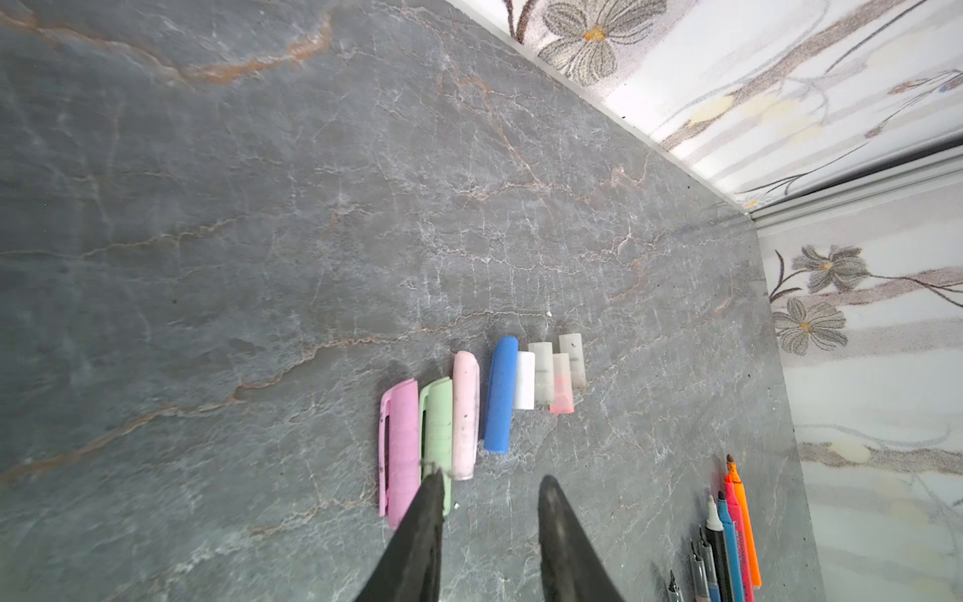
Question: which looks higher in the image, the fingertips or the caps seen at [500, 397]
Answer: the caps seen at [500, 397]

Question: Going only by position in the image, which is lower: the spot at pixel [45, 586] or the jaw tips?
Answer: the spot at pixel [45, 586]

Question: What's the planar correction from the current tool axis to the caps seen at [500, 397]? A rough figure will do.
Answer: 1 centimeter to the right and 4 centimeters down

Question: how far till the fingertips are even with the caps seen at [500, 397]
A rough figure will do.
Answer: 8 centimeters

